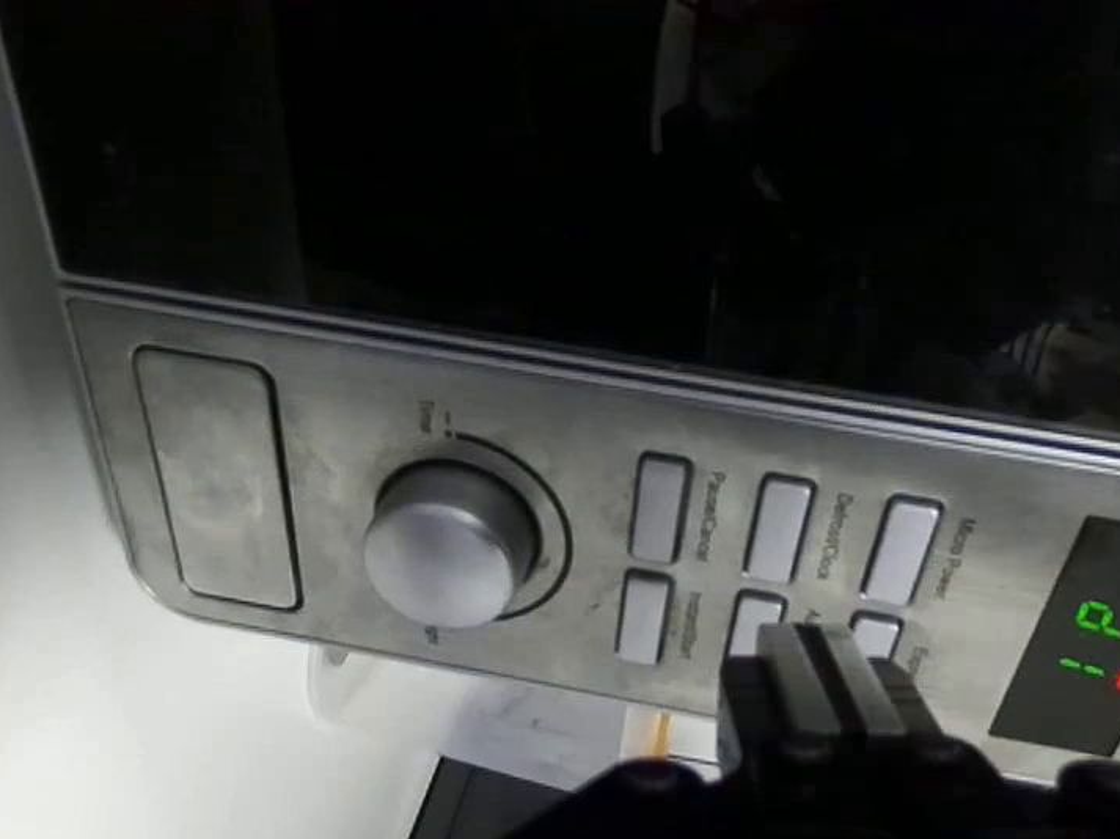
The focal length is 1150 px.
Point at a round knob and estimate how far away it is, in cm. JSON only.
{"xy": [450, 539], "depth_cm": 20.8}
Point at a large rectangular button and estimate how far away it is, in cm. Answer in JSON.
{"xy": [212, 414], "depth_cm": 21.3}
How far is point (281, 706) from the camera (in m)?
0.39
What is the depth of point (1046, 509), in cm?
19.1
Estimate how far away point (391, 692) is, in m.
0.43
